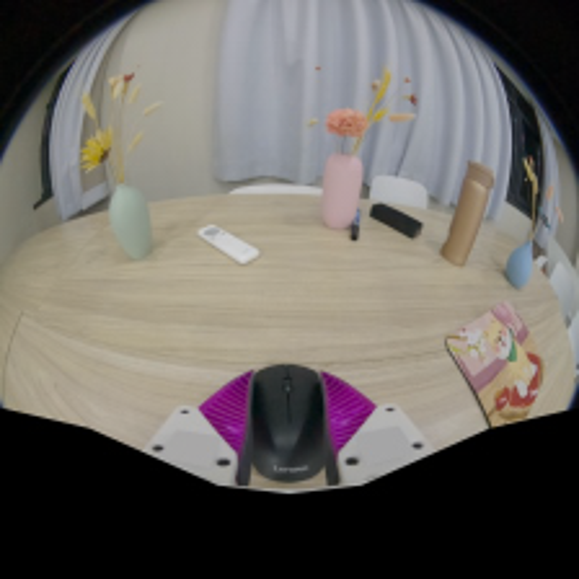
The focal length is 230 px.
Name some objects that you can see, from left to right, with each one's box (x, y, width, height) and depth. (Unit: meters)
1. green vase: [109, 184, 44, 74]; 0.259 m
2. white remote control: [199, 225, 59, 39]; 0.339 m
3. pink vase: [323, 153, 39, 77]; 0.346 m
4. white chair: [370, 176, 59, 33]; 0.894 m
5. black rectangular case: [370, 204, 51, 34]; 0.450 m

